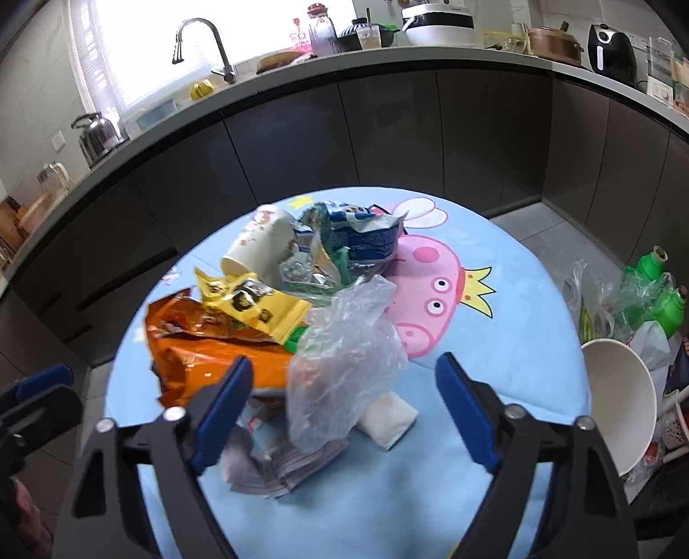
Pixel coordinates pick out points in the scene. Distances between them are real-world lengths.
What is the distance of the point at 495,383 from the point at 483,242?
17.1 cm

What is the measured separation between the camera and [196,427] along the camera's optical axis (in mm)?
66

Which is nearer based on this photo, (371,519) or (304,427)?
(304,427)

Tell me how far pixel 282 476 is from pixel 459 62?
1.105 meters

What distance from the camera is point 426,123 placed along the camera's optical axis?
79.5cm

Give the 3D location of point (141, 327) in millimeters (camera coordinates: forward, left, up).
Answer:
(318, 298, -69)

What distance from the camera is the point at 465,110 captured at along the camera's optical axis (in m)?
0.783

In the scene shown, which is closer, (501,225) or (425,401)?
(425,401)

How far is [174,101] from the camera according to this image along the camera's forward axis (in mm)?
890

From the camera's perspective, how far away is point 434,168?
92.1cm

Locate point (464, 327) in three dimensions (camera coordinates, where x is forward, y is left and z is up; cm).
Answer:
(22.3, -10.6, -4.2)

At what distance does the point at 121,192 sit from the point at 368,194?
2.588ft

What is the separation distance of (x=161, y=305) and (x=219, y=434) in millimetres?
135

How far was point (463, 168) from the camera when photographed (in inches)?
37.44

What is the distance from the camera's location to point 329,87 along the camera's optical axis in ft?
2.127

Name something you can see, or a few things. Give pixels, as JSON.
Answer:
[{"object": "clear plastic bag", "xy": [346, 358]}]

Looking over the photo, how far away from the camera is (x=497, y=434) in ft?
0.203

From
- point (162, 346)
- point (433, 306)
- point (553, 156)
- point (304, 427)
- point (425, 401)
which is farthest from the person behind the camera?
point (553, 156)
